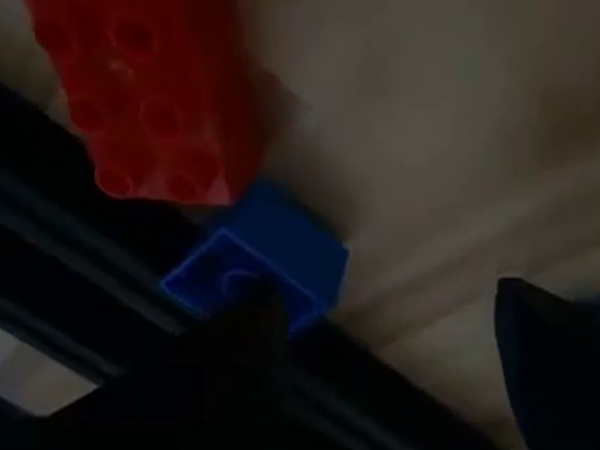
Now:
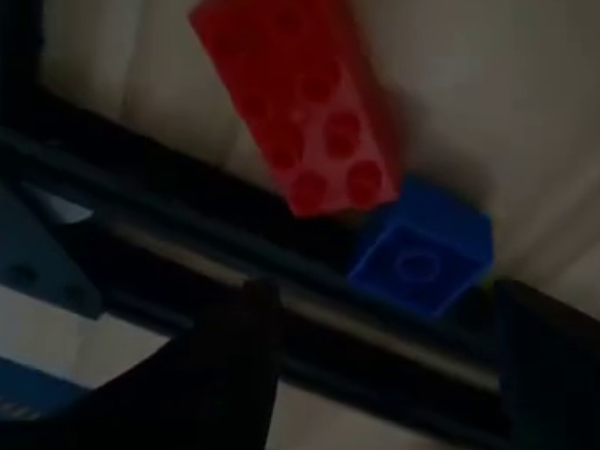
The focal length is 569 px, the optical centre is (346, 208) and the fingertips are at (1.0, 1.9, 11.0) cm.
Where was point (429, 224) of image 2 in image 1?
[264, 245]
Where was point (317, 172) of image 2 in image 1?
[133, 146]
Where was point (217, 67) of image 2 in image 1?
out of view
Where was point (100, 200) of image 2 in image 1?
out of view
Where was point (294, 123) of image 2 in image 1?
[113, 74]
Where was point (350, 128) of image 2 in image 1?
[182, 104]
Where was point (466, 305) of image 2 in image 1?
[303, 341]
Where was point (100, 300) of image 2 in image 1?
out of view
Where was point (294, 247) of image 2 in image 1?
[103, 229]
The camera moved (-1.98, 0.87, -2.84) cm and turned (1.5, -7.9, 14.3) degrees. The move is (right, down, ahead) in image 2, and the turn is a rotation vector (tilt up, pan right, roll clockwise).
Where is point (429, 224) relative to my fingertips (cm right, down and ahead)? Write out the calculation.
Match in image 1: (264, 245)
Lens distortion: small
Corrected for the turn = (264, 245) rotated by (-1.5, 7.9, -14.3) degrees = (356, 269)
Disparity in x = 356 - 429 = -73 px
Pixels from centre = 356 - 346 = 10 px
Depth = (focal length * move right - pixels from centre * move ahead) / disparity = (569 * (-1.98) - 10 * (-2.84)) / (-73) = (-1126.62 - (-28.4)) / (-73) = -1098.22 / (-73) = 15.0 cm
Right of the camera = (x - centre x) * depth / focal length = (429 - 346) * 15.0 / 569 = 2.2 cm
Down from the camera = (y - centre y) * depth / focal length = (224 - 208) * 15.0 / 569 = 0.4 cm
From the fingertips = (right, down, depth) - fingertips = (2.2, 0.4, 15.0) - (1.0, 1.9, 11.0) = (1.2, -1.5, 4.0) cm
Between the fingers? no
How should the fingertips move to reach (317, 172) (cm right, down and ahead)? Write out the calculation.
Match in image 1: (133, 146)
Lens distortion: small
Corrected for the turn = (133, 146) rotated by (-1.5, 7.9, -14.3) degrees = (212, 206)
Disparity in x = 212 - 317 = -105 px
Pixels from centre = 212 - 346 = -134 px
Depth = (focal length * move right - pixels from centre * move ahead) / disparity = (569 * (-1.98) - (-134) * (-2.84)) / (-105) = (-1126.62 - 380.56) / (-105) = -1507.18 / (-105) = 14.4 cm
Right of the camera = (x - centre x) * depth / focal length = (317 - 346) * 14.4 / 569 = -0.7 cm
Down from the camera = (y - centre y) * depth / focal length = (172 - 208) * 14.4 / 569 = -0.9 cm
From the fingertips = (right, down, depth) - fingertips = (-0.7, -0.9, 14.4) - (1.0, 1.9, 11.0) = (-1.7, -2.8, 3.4) cm
Between the fingers? no
